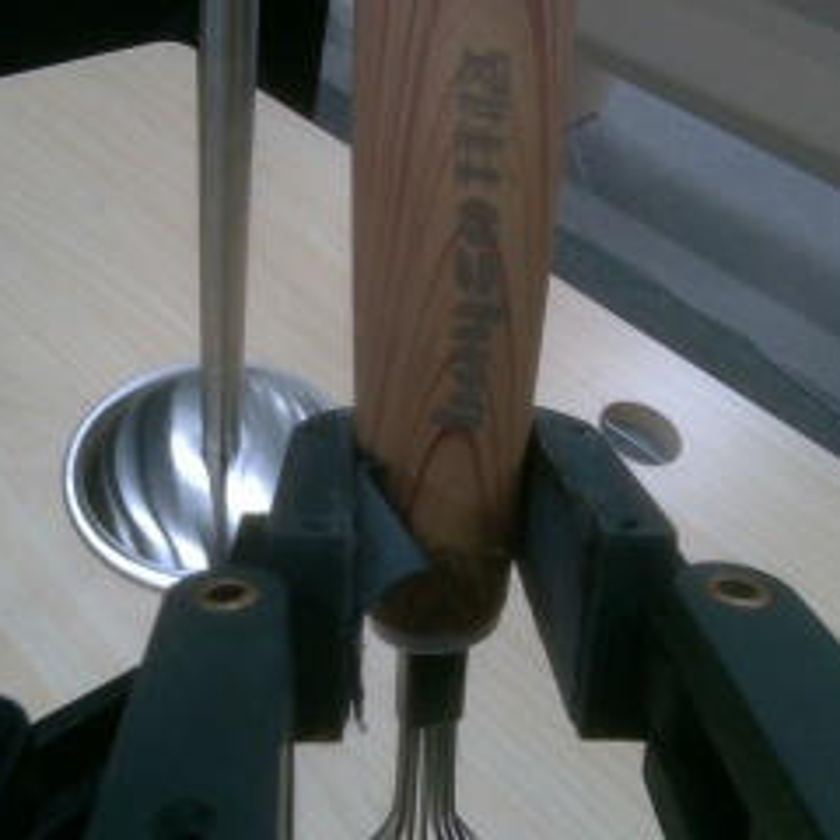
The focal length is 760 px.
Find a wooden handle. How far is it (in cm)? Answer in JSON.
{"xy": [460, 61], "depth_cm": 7.9}
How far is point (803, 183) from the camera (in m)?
2.156
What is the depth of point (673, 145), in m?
2.189
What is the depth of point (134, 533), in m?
0.344
